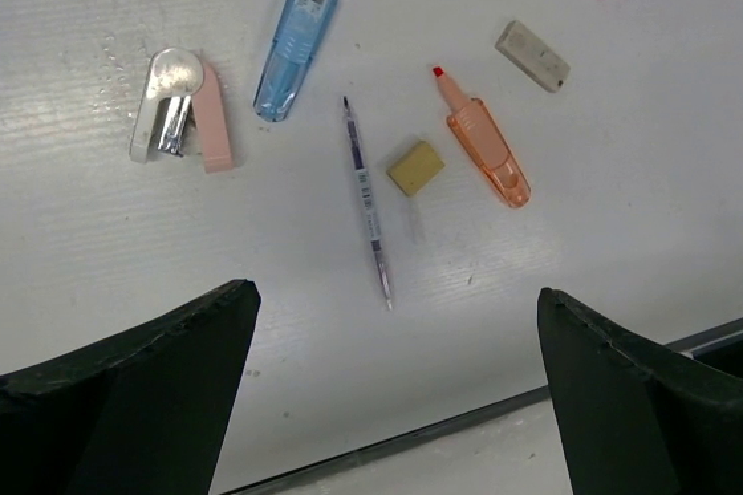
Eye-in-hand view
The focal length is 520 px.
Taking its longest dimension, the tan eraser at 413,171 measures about 33 millimeters.
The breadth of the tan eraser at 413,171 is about 24 millimeters.
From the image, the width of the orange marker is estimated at 26 millimeters.
